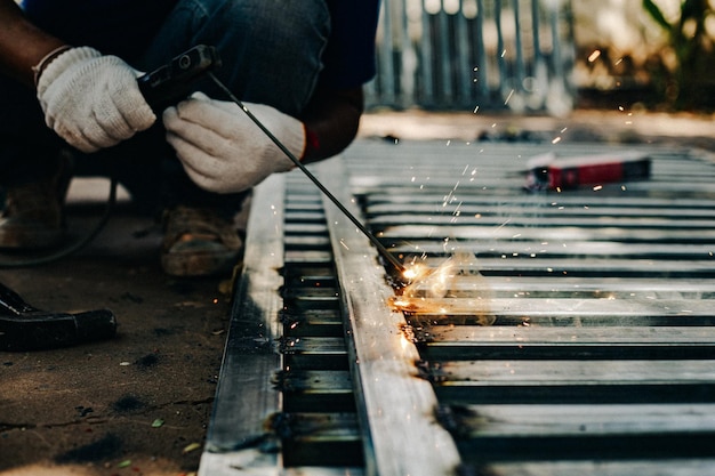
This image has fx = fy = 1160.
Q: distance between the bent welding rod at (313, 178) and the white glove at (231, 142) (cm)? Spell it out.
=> nineteen centimetres
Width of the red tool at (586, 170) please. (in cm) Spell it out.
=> five centimetres
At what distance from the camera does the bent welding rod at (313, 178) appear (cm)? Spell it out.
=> one hundred twenty-two centimetres
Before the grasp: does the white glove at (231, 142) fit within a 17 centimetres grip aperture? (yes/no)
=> yes
